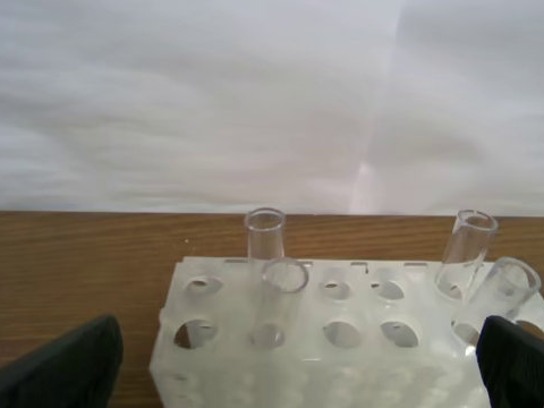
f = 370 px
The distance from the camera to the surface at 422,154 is 322 mm.
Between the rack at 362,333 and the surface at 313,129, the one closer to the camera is the rack at 362,333.
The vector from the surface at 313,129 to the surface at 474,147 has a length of 148 mm.
